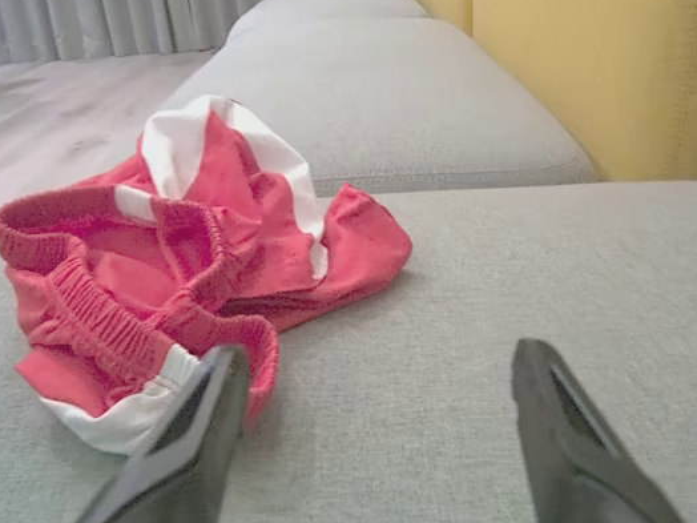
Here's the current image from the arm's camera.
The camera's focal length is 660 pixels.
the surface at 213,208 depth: 30.5 centimeters
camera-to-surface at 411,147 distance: 69.1 centimeters
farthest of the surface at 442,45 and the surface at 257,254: The surface at 442,45
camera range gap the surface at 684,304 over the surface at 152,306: 5.1 centimeters
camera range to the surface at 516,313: 31.8 centimeters
